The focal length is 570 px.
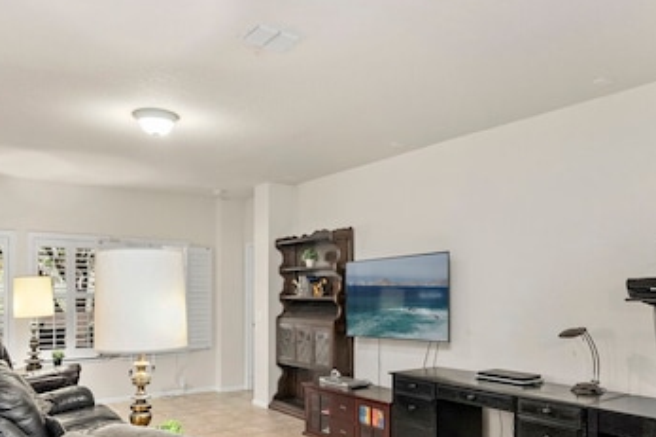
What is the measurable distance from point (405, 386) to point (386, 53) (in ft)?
8.03

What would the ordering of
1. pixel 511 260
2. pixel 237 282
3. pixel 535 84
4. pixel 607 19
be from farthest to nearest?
pixel 237 282, pixel 511 260, pixel 535 84, pixel 607 19

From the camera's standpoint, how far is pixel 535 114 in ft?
14.2

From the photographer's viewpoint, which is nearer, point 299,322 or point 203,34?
point 203,34

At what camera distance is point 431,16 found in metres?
2.86

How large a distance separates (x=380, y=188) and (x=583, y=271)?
2.22m

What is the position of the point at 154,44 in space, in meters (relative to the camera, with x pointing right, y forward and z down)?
(-0.91, 3.09, -0.89)

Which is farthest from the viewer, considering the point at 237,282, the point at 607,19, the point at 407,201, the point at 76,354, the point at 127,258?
the point at 237,282

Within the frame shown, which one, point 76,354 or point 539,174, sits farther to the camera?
point 76,354

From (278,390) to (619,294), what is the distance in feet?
12.8

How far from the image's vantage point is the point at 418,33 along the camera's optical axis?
3032mm

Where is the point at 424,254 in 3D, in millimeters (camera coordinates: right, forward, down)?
(831, 5018, 334)

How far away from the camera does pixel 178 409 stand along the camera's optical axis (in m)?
6.30

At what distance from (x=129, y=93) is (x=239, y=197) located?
397 centimetres

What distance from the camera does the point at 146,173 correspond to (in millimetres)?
6160

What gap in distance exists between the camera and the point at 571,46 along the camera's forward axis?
320 centimetres

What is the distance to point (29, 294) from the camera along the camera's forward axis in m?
5.65

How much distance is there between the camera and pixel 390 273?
5.26 meters

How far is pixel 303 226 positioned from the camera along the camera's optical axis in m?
6.71

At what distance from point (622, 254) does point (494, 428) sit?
163cm

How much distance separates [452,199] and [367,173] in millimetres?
1162

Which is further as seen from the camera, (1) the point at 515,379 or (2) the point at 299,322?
(2) the point at 299,322

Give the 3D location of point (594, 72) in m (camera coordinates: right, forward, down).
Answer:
(1.55, 3.56, -0.83)
